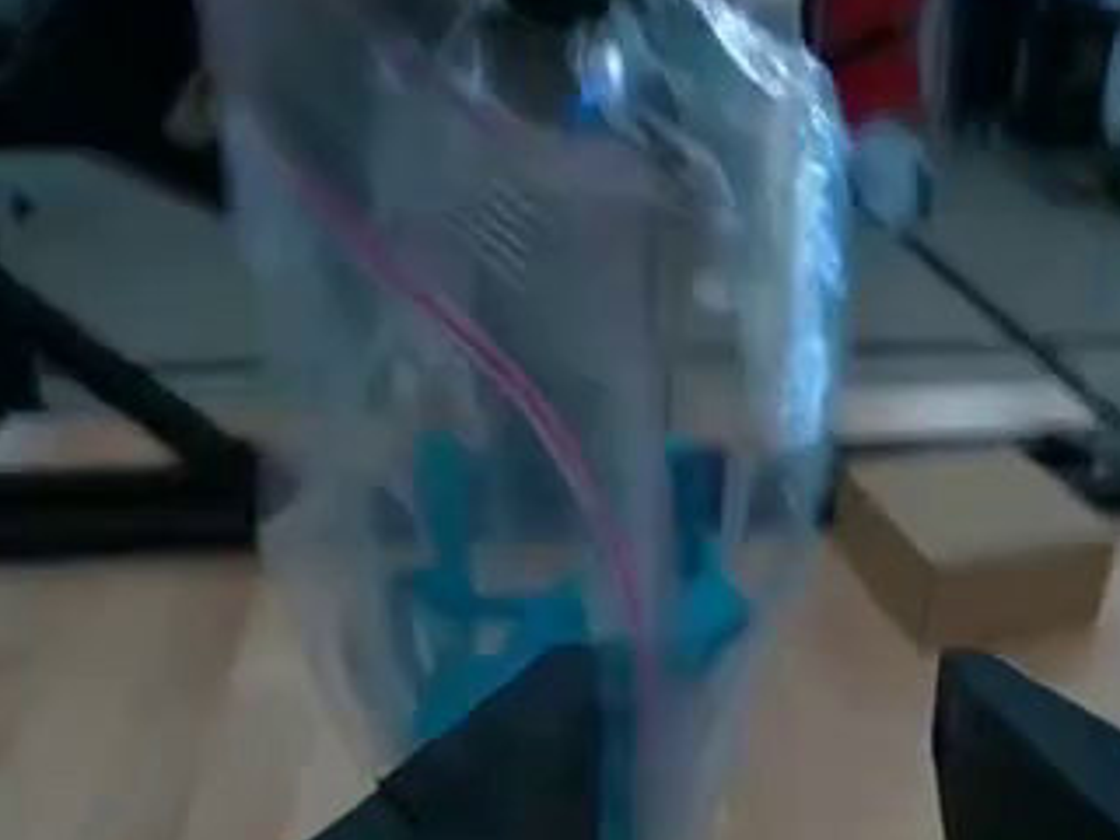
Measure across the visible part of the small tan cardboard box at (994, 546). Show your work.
True size ≈ 13.4 cm
Edge pixels: (846, 555), (1111, 540)
Size in the image = √((1111 − 846)² + (555 − 540)²) = 265 px
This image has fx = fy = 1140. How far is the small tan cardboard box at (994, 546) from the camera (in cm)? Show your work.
Distance = focal length × true size / size in the image = 1140 × 13.4 / 265 = 57.6 cm
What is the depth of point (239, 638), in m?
0.564
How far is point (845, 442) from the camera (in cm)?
74.2
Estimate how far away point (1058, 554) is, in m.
0.561
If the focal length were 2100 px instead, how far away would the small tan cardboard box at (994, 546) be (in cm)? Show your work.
Distance = focal length × true size / size in the image = 2100 × 13.4 / 265 = 106.2 cm
